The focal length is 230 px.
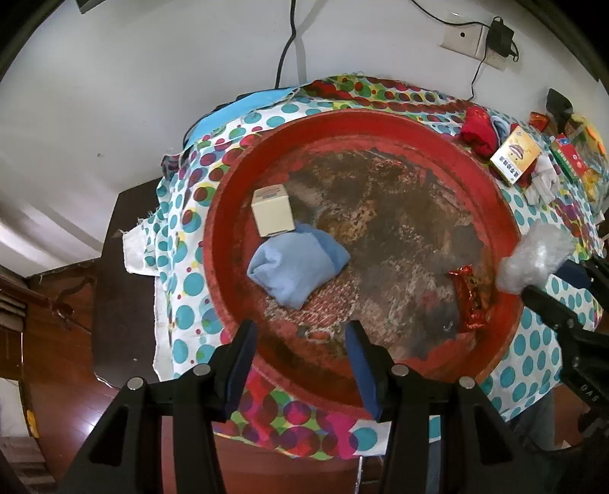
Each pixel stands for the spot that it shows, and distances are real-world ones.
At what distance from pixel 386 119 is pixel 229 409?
0.324 meters

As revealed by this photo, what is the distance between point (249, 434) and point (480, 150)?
0.468 metres

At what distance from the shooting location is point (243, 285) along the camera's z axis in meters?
0.212

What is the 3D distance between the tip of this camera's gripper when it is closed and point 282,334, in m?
0.071

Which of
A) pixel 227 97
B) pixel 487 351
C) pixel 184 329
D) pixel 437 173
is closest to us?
pixel 487 351

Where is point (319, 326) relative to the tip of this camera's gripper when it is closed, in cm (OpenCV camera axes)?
(1.7, 2.1, 6.5)

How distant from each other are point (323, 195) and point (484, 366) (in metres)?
0.231

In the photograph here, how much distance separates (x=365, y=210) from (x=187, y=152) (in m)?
0.269

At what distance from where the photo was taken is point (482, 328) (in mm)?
176

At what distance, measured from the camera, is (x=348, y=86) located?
0.965 ft

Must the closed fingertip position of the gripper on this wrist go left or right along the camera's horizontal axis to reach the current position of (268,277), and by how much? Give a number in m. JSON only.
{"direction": "left", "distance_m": 0.024}

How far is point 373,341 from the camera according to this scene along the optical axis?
0.611 ft

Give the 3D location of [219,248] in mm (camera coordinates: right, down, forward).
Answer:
(-72, -12, 201)

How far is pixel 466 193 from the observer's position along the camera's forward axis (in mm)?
233

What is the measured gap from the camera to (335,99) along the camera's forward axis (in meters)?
0.301

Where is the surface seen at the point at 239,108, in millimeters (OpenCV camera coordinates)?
(-89, -223, 277)

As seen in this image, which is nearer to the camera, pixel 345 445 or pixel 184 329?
pixel 345 445

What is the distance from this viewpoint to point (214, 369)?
78mm

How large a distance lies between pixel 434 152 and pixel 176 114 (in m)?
0.457

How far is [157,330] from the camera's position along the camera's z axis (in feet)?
1.147

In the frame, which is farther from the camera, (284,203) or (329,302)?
(329,302)

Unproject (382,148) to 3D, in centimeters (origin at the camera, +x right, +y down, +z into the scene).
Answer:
(10.6, -14.8, 26.5)

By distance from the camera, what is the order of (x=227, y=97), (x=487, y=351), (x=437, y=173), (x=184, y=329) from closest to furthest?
(x=487, y=351), (x=184, y=329), (x=437, y=173), (x=227, y=97)

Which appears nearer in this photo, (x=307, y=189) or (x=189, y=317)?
(x=189, y=317)

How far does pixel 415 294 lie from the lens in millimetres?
198

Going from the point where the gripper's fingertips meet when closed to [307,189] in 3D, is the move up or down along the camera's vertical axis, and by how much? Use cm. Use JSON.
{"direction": "up", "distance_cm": 11.4}

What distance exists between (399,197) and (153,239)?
436 millimetres
